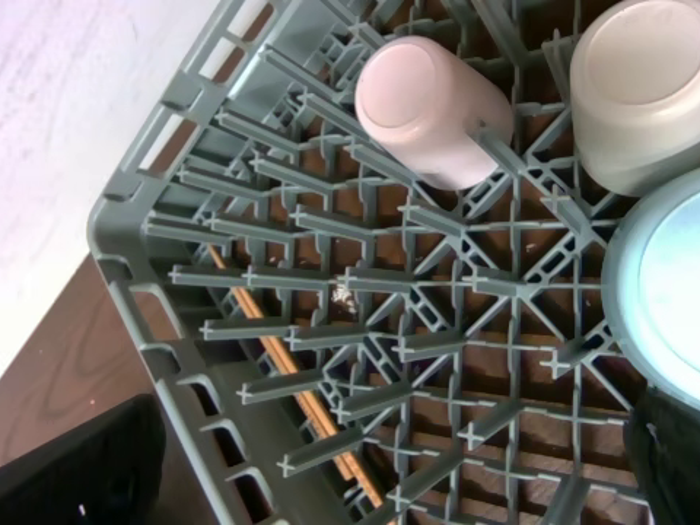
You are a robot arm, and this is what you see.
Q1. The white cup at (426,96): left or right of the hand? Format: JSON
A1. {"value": "right"}

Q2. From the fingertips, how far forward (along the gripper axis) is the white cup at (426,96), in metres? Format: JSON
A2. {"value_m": 0.176}

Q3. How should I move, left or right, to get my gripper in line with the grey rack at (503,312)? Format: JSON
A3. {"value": "right"}

